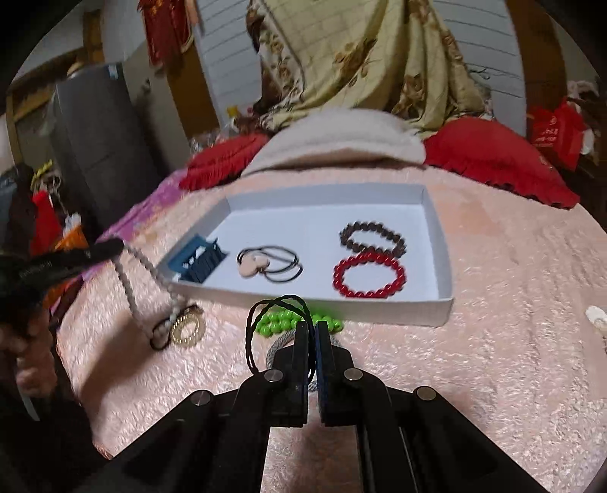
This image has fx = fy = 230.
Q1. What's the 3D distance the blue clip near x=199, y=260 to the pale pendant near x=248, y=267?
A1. 6.6 cm

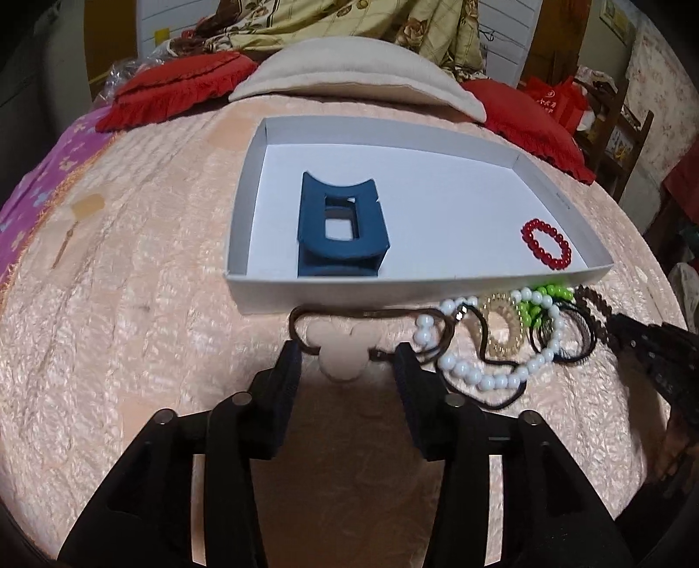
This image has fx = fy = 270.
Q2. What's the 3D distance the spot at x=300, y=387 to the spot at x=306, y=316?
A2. 3.8 cm

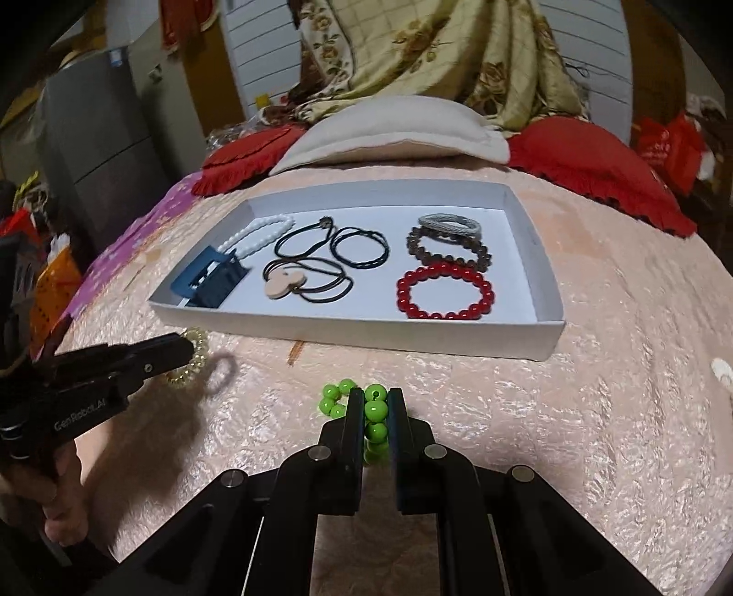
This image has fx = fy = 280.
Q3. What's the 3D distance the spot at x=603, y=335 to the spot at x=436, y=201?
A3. 21.5 cm

